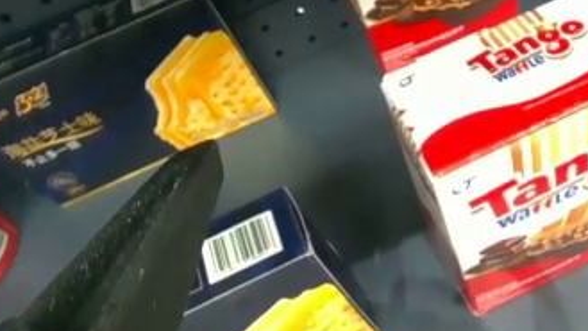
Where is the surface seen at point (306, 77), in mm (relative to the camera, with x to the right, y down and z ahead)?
(11, -61, 421)

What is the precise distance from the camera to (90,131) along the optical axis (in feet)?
1.258

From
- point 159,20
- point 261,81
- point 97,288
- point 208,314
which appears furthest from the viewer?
point 261,81

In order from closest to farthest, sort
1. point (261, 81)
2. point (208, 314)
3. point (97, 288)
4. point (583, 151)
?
point (97, 288), point (583, 151), point (208, 314), point (261, 81)

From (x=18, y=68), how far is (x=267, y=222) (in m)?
0.191

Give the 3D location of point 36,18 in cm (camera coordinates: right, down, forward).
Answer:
(-14.2, -8.2, 36.6)

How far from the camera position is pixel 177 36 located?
348 mm

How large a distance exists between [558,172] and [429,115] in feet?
0.177

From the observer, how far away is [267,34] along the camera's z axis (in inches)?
16.14

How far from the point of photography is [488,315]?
11.17 inches

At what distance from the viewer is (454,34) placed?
0.371m

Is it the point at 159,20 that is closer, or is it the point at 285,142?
the point at 159,20

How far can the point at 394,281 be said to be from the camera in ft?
1.028

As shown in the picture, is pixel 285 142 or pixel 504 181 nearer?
pixel 504 181

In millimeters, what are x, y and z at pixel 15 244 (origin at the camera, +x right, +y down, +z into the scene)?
(-183, 54, 427)

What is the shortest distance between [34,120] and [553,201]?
0.292 m

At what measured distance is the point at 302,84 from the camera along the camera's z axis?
419mm

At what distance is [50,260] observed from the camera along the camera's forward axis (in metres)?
0.416

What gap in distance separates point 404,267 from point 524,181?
13.2 cm

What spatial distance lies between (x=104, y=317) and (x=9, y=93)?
298 mm

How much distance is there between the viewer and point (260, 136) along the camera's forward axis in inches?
15.95

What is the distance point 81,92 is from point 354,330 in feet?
0.674

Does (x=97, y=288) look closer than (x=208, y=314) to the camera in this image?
Yes
